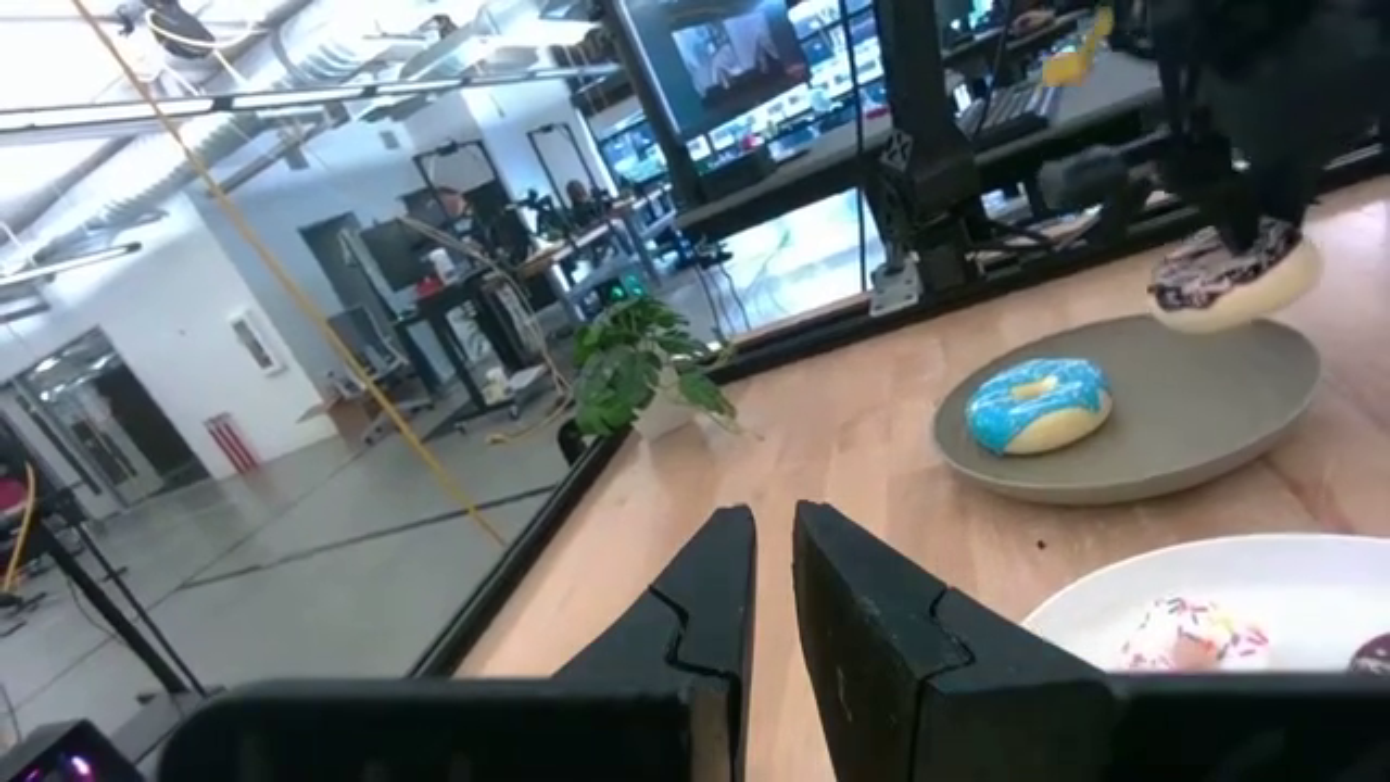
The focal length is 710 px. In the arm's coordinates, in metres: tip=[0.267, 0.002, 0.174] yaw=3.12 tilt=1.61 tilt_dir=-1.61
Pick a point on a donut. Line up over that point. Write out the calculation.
Donut: at (1228, 274)
Going straight down, the gripper lands: below the image
Error right in the image: about 0.245 m
Error up in the image: about 0.270 m
Image right, in the arm's axes = (cos(yaw), sin(yaw)) = (cos(3.12), sin(3.12)) = (-1.000, 0.022)
Image up, in the arm's axes = (-sin(yaw), cos(yaw)) = (-0.022, -1.000)
Move = error right * image right + error up * image up = 0.245 * (-1.000, 0.022) + 0.270 * (-0.022, -1.000) = (-0.251, -0.265) m
Target = tip + move = (0.267, 0.002) + (-0.251, -0.265) = (0.016, -0.263) m
Distance to move = sqrt((-0.251)^2 + (-0.265)^2) = 0.365 m
Lined up to begin with (within 0.02 m)? 0.365 >= 0.02, so no
